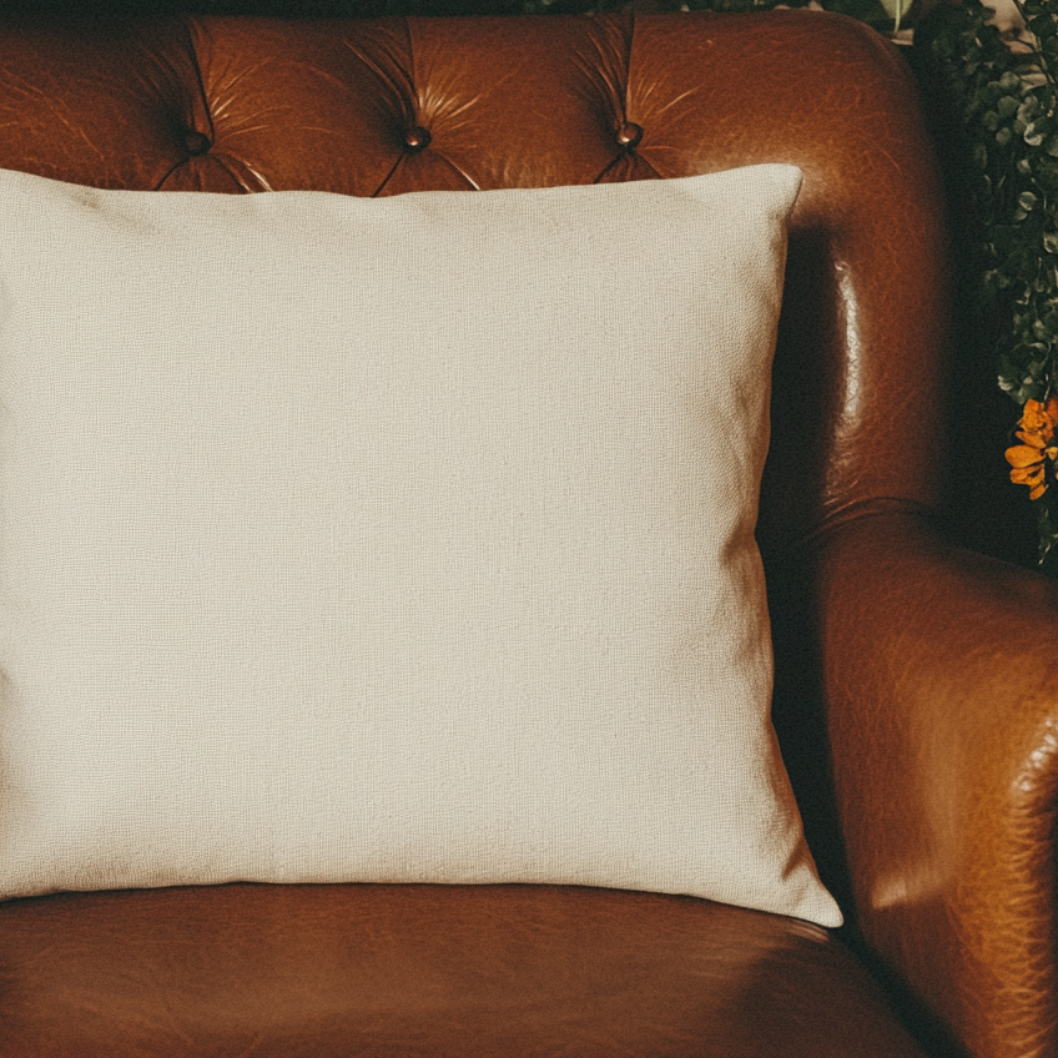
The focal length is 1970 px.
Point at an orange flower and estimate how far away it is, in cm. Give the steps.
Location: (1038, 448)
Endpoints: (1037, 402), (1038, 498)
Span in pixels = sqrt((1038 - 1037)^2 + (498 - 402)^2) = 96 px
Real span ≈ 6.1 cm
Distance = focal length * real span / span in pixels = 1970 * 6.1 / 96 = 125.2 cm
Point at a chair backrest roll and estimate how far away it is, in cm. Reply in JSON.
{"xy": [394, 147], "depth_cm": 123.5}
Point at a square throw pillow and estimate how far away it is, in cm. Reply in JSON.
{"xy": [384, 539], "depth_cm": 98.6}
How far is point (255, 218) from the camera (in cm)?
105.5
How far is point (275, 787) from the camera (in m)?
0.98
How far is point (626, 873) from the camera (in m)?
0.99
